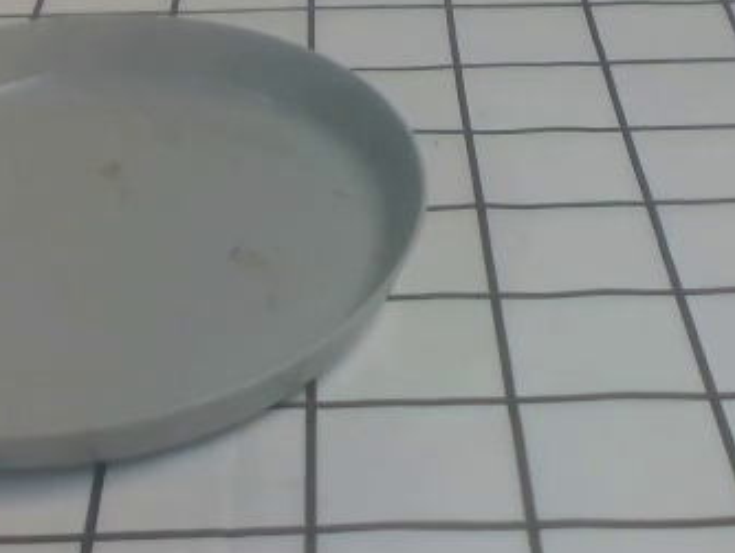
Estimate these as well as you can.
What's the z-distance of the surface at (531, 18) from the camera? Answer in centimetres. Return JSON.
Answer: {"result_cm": 48.7}
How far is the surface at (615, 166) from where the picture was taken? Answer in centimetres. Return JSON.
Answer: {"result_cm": 41.2}
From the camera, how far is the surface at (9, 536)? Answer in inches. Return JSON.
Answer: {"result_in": 11.7}
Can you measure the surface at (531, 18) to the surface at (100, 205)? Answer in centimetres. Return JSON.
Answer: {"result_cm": 18.2}
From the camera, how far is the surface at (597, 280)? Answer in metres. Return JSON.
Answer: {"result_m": 0.368}
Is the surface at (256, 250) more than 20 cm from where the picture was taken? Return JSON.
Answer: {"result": true}
